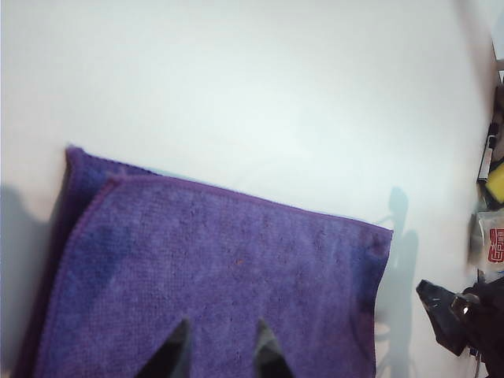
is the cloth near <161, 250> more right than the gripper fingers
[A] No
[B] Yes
[A] No
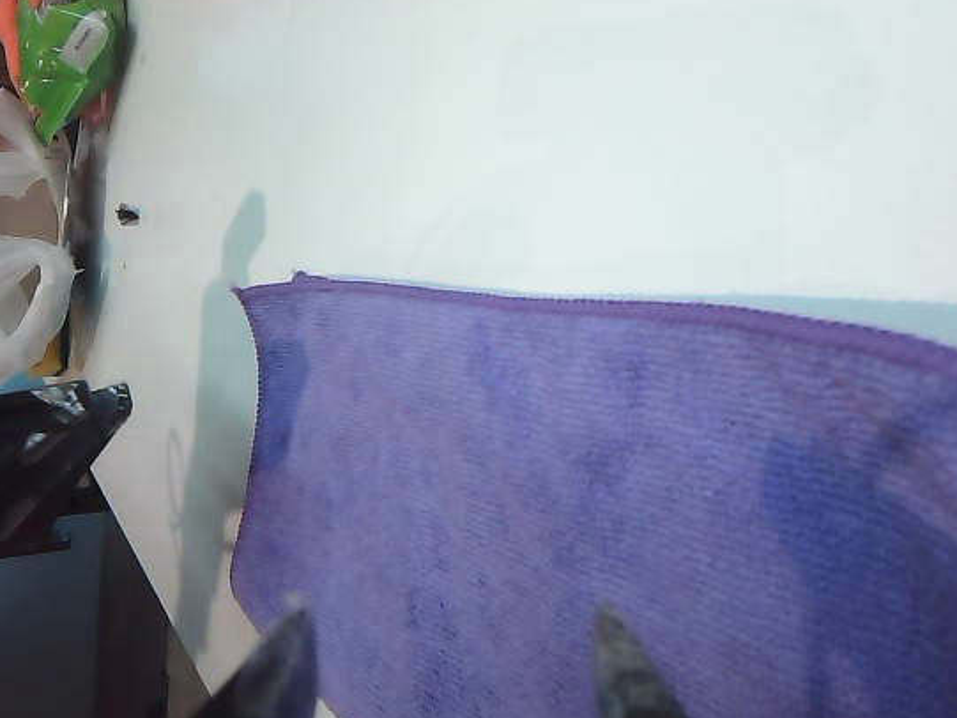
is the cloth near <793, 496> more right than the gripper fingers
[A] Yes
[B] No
[A] Yes
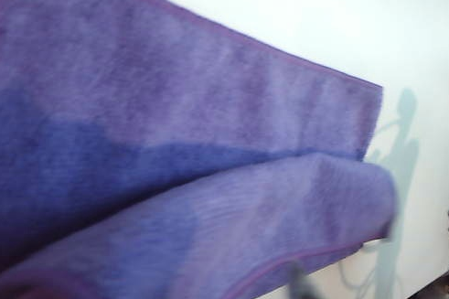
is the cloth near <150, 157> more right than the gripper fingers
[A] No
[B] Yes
[A] No
